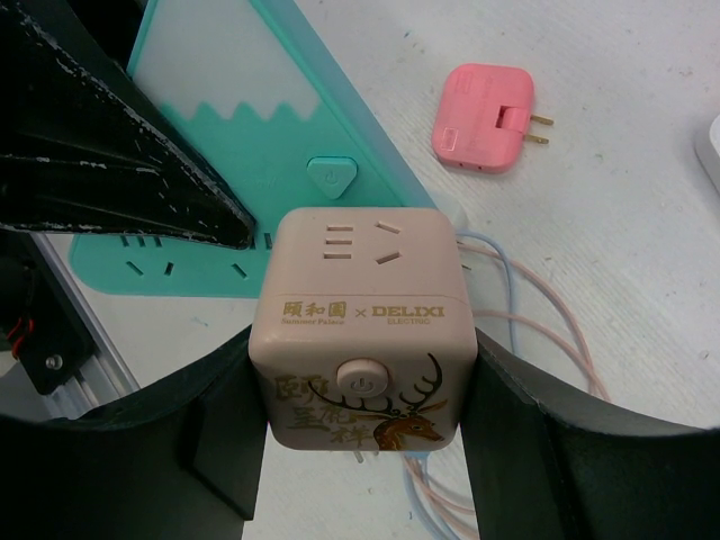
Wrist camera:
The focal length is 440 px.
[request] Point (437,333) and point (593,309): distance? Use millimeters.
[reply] 207 millimetres
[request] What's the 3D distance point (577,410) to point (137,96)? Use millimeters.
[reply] 133 millimetres
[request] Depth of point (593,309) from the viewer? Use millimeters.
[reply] 269 millimetres
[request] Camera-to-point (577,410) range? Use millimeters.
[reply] 74 millimetres
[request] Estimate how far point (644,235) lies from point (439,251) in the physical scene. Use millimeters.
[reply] 205 millimetres
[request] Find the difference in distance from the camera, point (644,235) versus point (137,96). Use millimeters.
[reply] 140 millimetres
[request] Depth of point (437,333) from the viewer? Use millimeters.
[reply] 102 millimetres
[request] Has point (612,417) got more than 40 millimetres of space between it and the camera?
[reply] yes
